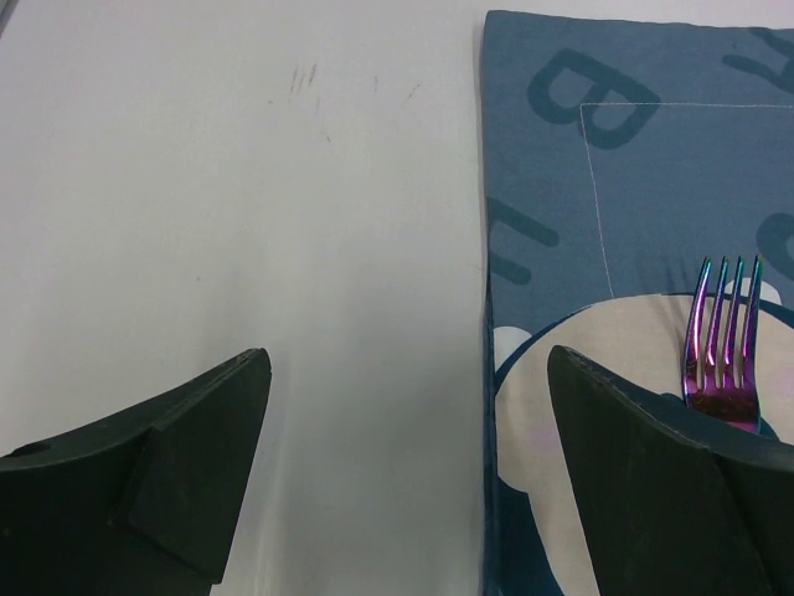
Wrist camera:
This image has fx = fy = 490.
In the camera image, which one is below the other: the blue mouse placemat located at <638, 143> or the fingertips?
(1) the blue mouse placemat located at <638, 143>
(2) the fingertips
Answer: 2
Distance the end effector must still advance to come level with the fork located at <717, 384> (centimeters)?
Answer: 1.0cm
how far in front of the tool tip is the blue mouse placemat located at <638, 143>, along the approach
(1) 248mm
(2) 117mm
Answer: 2
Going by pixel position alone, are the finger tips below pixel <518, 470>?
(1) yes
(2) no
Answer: 2
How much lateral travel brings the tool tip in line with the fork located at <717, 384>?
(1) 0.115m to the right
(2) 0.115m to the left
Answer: 1
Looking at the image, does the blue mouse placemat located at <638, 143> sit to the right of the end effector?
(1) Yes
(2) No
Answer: 1
